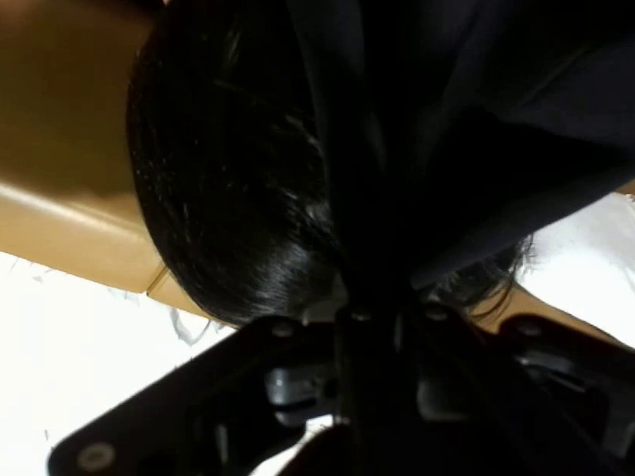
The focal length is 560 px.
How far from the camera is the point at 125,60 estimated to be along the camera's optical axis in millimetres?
773

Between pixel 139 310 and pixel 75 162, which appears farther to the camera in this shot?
pixel 139 310

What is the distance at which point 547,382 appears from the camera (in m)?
0.117

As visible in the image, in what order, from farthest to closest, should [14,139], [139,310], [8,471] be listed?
1. [8,471]
2. [139,310]
3. [14,139]

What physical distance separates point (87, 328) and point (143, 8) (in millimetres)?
616

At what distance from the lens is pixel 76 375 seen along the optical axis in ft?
3.791

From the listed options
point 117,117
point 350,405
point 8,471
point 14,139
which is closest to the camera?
point 350,405

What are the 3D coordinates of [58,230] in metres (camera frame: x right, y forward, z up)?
(-0.330, 0.691, 0.010)

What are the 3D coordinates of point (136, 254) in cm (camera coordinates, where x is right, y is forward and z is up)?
(-24.6, 74.5, -2.2)

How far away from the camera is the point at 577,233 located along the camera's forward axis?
3.564 feet

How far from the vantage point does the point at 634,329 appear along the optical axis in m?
1.193

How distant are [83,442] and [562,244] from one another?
1066mm

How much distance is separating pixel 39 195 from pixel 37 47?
0.196 meters

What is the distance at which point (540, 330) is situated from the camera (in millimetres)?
124

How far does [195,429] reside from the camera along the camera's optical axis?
94mm

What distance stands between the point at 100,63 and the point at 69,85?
62 mm

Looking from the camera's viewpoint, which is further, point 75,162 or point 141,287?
point 141,287

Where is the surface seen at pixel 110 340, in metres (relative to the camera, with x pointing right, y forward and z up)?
(-0.424, 1.120, -0.211)

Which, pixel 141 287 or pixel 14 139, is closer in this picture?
pixel 14 139

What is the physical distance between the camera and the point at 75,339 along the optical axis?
3.580ft

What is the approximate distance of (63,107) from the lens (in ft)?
2.248

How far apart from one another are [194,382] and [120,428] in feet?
0.052

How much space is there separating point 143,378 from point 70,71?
73.4 cm
